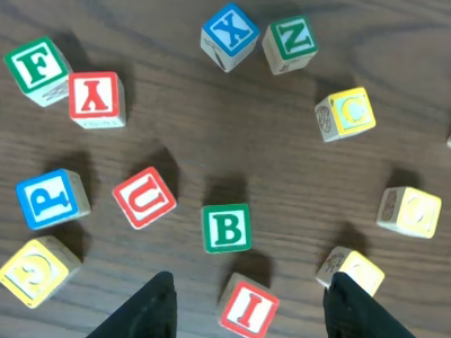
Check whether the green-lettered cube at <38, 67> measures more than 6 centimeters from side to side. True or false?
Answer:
False
